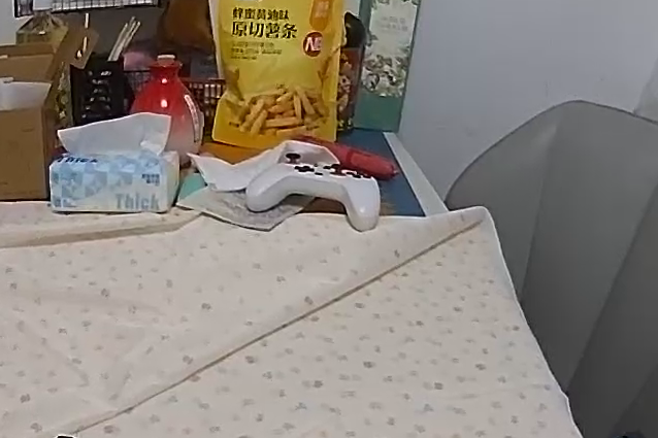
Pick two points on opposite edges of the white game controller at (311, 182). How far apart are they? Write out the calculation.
True size ≈ 14.0 cm
Opposite edges: (260, 173), (380, 195)
Size in pixels = √((380 − 260)² + (195 − 173)²) = 122 px
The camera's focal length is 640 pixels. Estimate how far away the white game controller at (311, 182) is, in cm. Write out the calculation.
Depth = focal length × true size / size in pixels = 640 × 14.0 / 122 = 73.4 cm
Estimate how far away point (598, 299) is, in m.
0.763
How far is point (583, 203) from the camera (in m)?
0.780
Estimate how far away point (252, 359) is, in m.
0.478
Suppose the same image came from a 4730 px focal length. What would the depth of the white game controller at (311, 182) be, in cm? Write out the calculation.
Depth = focal length × true size / size in pixels = 4730 × 14.0 / 122 = 542.8 cm
